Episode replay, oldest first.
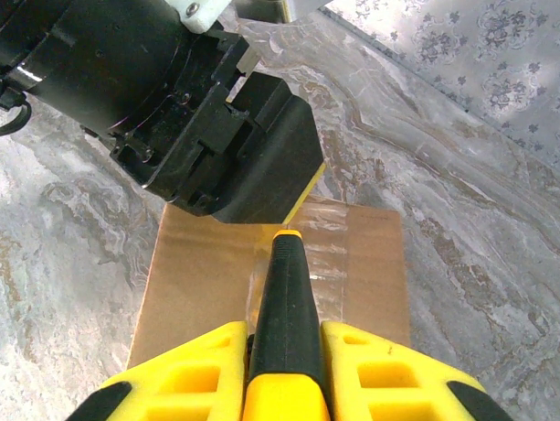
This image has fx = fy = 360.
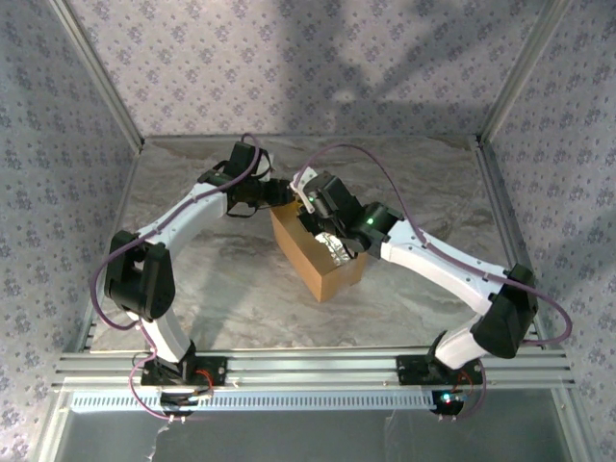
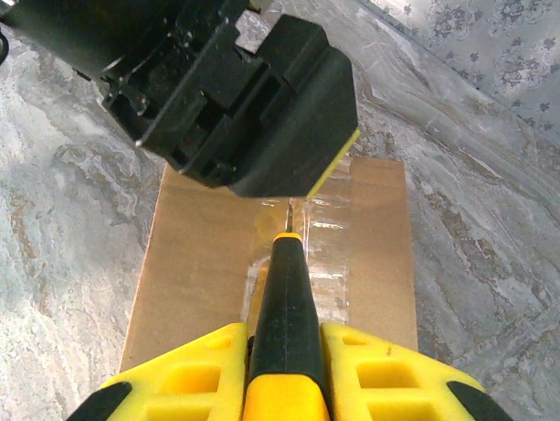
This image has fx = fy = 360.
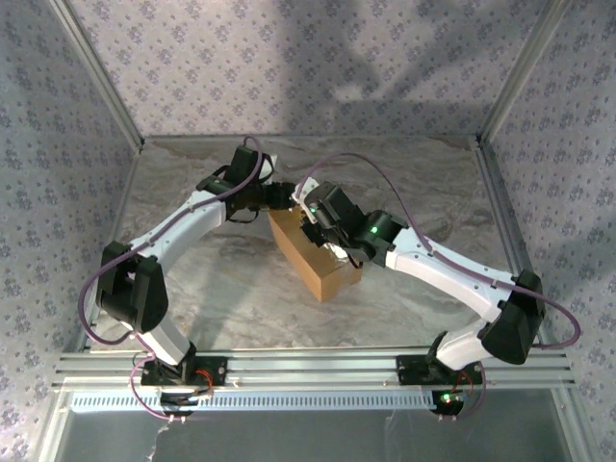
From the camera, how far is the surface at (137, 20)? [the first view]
0.113 metres

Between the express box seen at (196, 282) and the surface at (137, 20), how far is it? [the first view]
0.111 metres

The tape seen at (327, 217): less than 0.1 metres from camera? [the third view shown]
no

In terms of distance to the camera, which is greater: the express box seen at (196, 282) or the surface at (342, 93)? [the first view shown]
the surface at (342, 93)

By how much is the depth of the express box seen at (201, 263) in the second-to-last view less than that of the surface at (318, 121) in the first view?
0.271 metres

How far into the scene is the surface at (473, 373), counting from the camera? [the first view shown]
0.340 metres

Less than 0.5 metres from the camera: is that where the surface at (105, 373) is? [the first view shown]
yes

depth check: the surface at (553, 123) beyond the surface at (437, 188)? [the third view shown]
yes

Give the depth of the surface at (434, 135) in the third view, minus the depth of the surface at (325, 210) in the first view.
0.248 metres

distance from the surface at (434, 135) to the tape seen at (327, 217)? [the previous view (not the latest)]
0.317 metres

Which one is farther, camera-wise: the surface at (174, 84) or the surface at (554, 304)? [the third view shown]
the surface at (554, 304)

